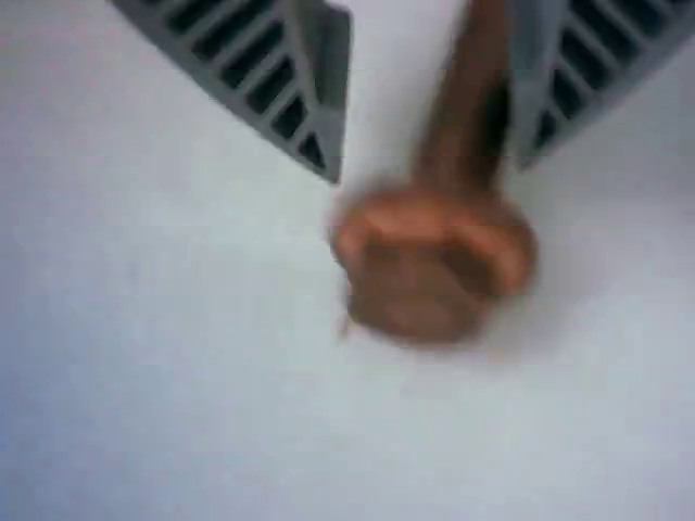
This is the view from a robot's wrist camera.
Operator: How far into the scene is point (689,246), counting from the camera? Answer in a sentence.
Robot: It's roughly 13.8 cm from the lens.
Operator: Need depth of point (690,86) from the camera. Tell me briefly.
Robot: 11.4 cm.
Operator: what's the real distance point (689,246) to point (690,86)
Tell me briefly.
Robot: ~4.7 cm
